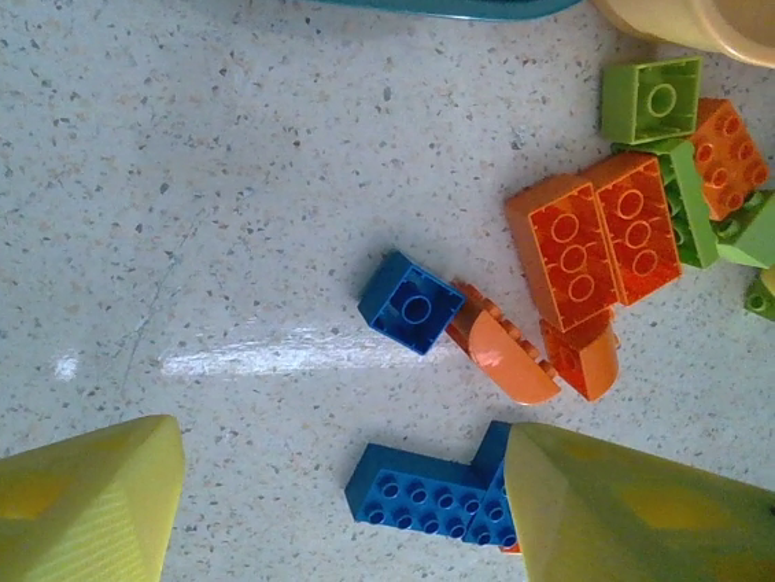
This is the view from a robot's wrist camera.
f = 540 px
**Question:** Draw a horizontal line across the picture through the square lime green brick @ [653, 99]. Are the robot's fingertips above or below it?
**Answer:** In the picture, the robot's fingertips are below the square lime green brick @ [653, 99].

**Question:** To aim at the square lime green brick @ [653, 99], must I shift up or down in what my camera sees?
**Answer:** Up, in the camera frame.

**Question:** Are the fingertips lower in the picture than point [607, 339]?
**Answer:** Yes.

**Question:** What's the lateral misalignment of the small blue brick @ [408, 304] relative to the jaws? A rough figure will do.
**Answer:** 1 inch right, more or less.

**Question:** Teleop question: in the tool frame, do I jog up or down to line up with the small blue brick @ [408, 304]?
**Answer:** Move down.

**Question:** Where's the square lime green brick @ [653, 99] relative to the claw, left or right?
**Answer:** That's right.

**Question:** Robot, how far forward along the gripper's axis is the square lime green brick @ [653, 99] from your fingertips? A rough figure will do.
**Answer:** 6 inches in the pointing direction.

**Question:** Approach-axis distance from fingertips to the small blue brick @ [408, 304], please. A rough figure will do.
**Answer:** About 5 inches.

